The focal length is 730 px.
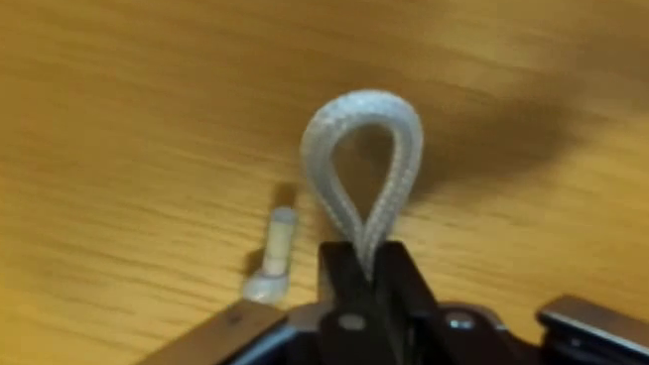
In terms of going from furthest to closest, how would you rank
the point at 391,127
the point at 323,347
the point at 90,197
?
the point at 90,197
the point at 391,127
the point at 323,347

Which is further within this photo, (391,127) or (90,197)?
(90,197)

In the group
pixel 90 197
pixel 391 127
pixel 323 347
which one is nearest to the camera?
pixel 323 347

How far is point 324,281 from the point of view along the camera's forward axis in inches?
6.24

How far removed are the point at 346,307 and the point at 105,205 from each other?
8.4 centimetres

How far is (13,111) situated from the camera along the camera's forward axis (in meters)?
0.18

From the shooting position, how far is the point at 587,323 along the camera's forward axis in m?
0.13

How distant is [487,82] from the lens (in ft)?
0.58

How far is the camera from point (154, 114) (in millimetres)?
180

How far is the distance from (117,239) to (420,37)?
0.306 ft

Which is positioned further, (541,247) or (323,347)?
(541,247)

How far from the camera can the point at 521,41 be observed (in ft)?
0.57

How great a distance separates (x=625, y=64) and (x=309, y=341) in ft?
0.33

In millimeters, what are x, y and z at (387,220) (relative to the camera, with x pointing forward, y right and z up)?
(170, 14, -9)

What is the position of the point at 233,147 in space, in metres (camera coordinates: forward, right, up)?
(0.183, -0.023, 0.009)

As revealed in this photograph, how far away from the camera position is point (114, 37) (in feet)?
0.57

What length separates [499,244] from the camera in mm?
189

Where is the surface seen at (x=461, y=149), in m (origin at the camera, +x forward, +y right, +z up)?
(0.182, 0.033, 0.008)

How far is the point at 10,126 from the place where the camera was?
182 millimetres

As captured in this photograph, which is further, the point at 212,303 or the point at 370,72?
the point at 212,303

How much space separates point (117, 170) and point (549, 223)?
110mm

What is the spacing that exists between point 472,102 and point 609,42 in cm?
3.2
